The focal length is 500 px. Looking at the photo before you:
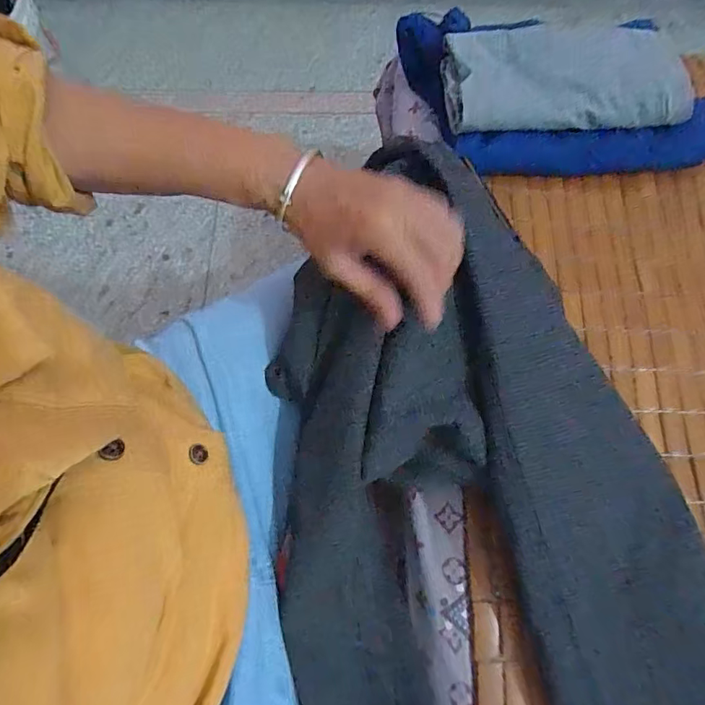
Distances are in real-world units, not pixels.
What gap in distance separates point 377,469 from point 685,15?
5.737 feet

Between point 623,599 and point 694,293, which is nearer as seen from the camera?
point 623,599

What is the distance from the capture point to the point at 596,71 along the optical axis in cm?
51.9

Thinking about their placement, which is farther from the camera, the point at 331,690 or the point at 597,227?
the point at 597,227

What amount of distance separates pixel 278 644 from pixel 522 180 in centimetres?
51.0

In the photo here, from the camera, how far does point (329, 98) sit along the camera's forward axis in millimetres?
1196

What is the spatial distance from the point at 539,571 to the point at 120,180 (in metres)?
0.426

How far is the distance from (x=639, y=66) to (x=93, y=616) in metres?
0.660

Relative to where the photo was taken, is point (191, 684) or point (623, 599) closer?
point (191, 684)

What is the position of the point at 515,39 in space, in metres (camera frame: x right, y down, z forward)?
(0.182, -0.349, 0.537)

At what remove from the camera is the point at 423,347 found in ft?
1.175

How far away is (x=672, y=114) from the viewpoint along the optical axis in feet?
1.720

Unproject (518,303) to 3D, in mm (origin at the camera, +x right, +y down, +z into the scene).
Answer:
(131, -39, 385)

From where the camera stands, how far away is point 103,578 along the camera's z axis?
0.232 meters

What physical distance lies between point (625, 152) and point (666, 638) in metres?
0.477

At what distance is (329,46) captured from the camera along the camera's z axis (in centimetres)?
141.6

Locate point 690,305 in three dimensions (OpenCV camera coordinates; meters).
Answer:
(0.354, -0.050, 0.511)

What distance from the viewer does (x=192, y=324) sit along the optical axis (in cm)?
44.1

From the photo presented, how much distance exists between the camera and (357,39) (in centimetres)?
142.6

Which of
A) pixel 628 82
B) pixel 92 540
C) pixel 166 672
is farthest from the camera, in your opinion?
pixel 628 82

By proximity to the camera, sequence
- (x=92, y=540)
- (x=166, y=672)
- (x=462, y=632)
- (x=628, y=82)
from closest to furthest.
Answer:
(x=92, y=540)
(x=166, y=672)
(x=462, y=632)
(x=628, y=82)

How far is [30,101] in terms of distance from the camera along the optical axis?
0.938 ft

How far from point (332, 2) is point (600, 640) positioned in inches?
61.69
